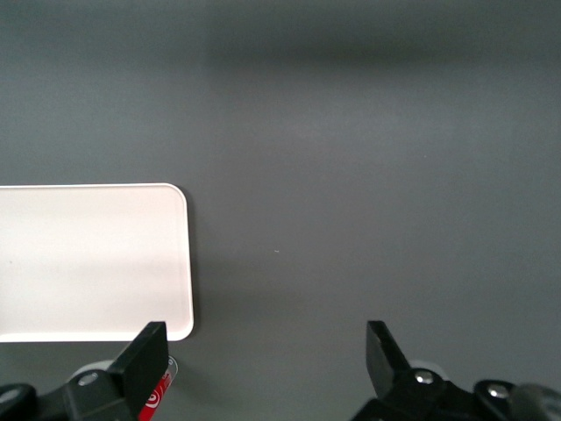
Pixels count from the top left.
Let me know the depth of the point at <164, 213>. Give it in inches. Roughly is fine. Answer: 22 in
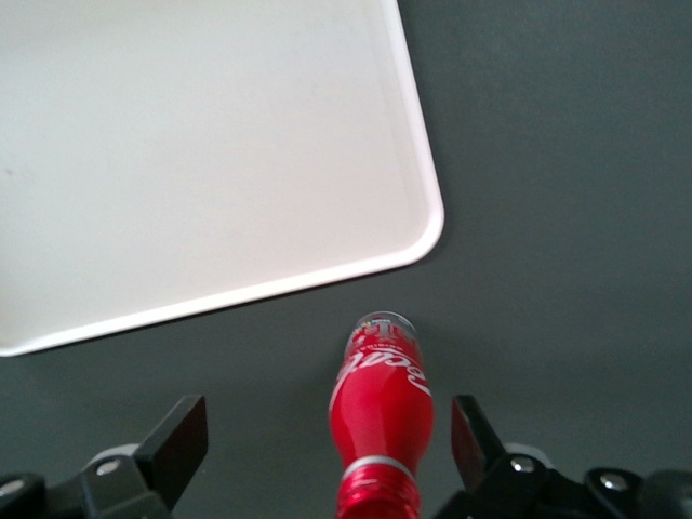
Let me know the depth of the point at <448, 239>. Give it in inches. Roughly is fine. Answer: 12 in
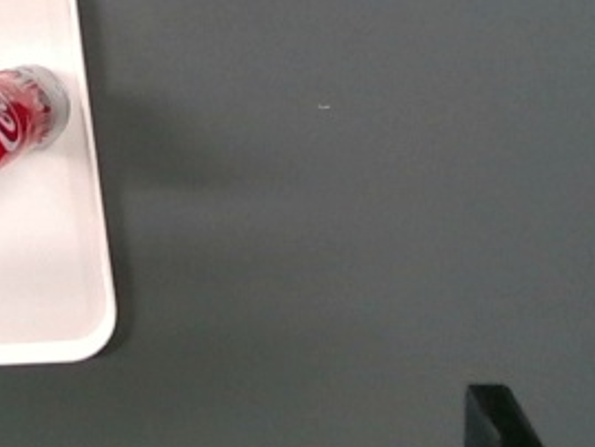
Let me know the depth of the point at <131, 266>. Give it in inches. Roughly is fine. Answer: 22 in
